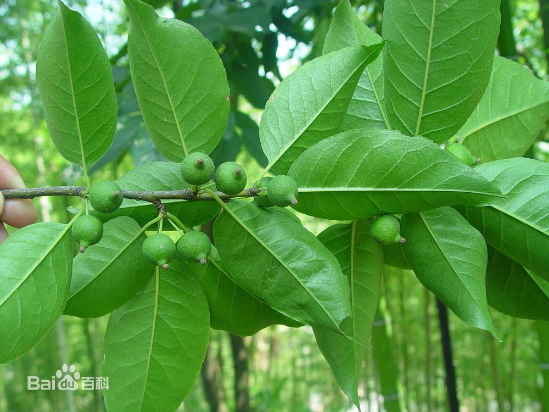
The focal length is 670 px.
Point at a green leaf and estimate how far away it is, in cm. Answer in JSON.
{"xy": [382, 177], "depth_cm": 26.4}
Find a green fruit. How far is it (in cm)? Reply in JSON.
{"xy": [87, 231], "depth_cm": 26.7}
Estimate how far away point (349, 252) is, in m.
0.31
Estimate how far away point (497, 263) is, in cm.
32.5
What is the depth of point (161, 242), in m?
0.27
